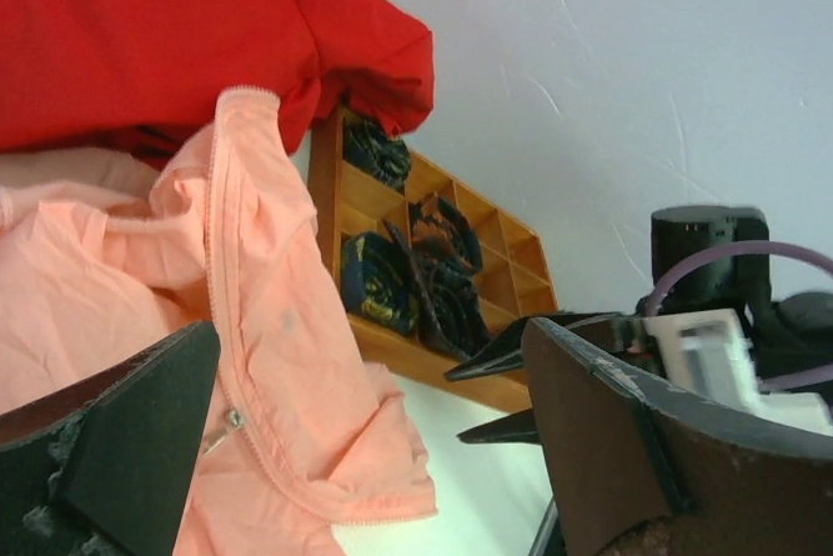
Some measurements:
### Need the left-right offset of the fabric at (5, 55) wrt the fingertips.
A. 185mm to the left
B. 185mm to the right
A

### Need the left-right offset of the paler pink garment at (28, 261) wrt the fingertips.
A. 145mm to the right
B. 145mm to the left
B

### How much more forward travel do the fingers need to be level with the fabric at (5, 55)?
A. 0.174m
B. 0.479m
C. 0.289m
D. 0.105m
A

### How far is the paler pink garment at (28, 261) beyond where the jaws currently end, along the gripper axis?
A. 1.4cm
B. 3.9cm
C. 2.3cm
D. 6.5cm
D

